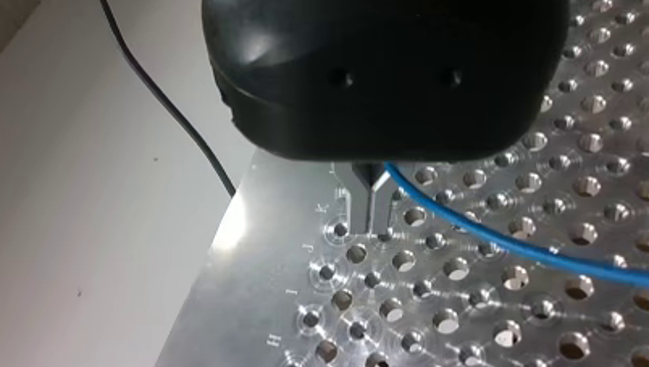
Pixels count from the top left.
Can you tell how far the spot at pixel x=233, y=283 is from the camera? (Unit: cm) about 21.2 cm
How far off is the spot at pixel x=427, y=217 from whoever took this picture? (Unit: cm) about 19.7 cm
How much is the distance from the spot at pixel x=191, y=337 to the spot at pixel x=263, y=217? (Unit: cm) about 6.0 cm
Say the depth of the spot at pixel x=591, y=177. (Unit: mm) about 183 mm
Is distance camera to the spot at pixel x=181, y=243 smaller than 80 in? yes
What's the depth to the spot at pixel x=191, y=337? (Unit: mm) about 204 mm
